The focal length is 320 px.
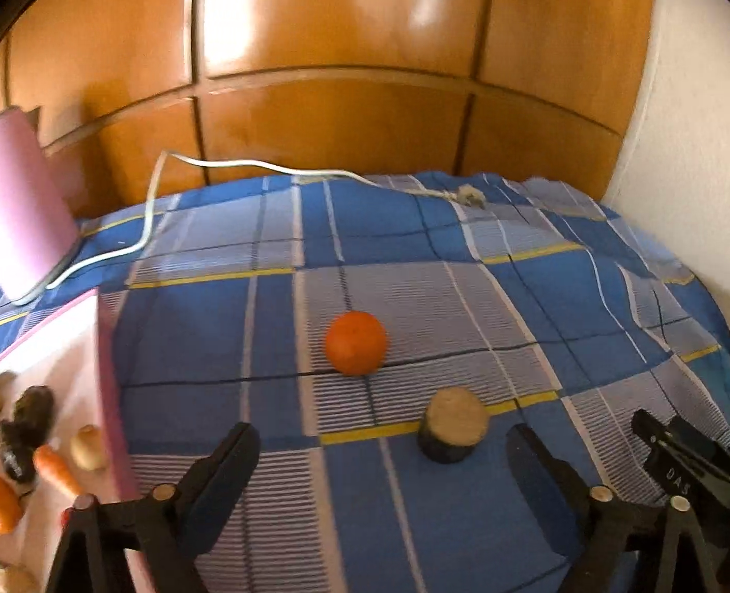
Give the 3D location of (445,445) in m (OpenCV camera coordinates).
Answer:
(0.039, 0.073, 0.141)

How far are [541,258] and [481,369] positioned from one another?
16.7cm

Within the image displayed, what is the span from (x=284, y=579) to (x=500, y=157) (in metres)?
0.593

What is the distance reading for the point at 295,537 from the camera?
0.118 meters

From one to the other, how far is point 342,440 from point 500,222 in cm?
26.9

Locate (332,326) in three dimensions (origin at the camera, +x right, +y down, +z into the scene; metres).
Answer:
(-0.019, 0.018, 0.190)

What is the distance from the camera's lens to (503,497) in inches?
5.34

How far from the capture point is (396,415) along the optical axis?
177 millimetres

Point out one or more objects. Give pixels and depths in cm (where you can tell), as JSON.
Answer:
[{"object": "plug", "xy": [470, 196], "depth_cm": 37.1}, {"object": "white cable", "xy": [277, 168]}, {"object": "carrot", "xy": [57, 471]}, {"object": "blue checked bedsheet", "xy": [435, 262], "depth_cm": 29.3}, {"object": "pink cylinder-shaped container", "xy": [19, 207]}, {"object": "pink tray", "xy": [94, 366]}]

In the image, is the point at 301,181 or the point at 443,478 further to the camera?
the point at 301,181

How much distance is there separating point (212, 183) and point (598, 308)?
1.730ft

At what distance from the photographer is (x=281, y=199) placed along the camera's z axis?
14.29 inches

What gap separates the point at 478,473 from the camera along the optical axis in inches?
5.85

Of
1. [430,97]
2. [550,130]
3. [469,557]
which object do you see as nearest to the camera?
[469,557]

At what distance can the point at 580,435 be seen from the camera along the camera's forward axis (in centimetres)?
16.2

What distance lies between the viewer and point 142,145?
347 mm

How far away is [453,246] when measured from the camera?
0.316 metres

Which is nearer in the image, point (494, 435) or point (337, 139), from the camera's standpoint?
point (494, 435)
